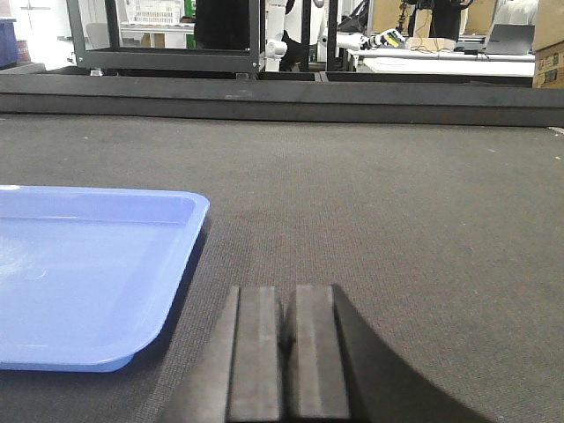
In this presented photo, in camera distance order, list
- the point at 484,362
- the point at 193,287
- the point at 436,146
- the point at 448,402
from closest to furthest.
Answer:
the point at 448,402 < the point at 484,362 < the point at 193,287 < the point at 436,146

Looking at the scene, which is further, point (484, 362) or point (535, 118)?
point (535, 118)

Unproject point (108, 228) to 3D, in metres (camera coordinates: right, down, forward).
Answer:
(-0.186, 0.034, 0.471)

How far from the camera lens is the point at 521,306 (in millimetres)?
360

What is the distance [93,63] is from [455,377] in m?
1.690

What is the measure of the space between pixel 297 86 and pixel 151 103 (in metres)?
0.312

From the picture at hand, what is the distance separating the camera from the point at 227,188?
23.18 inches

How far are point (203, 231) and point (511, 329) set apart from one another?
30.0cm

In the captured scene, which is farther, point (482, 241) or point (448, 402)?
point (482, 241)

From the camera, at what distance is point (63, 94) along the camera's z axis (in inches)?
36.57

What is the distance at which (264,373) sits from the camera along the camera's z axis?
0.080m

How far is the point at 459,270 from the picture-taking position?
0.410 metres

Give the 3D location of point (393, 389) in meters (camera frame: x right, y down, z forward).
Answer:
(0.018, 0.031, 0.072)

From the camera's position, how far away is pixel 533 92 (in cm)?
89.4

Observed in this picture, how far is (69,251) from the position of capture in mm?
425

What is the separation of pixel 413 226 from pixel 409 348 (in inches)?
8.01

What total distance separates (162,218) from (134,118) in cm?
51.2

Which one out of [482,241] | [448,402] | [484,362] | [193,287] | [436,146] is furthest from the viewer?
[436,146]

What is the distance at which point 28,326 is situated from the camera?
32.7cm

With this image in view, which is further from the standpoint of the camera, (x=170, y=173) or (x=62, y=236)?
(x=170, y=173)

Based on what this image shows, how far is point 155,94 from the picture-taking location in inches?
36.09

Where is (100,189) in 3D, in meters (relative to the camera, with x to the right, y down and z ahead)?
(-0.205, -0.009, 0.497)

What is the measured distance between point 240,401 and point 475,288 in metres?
0.358
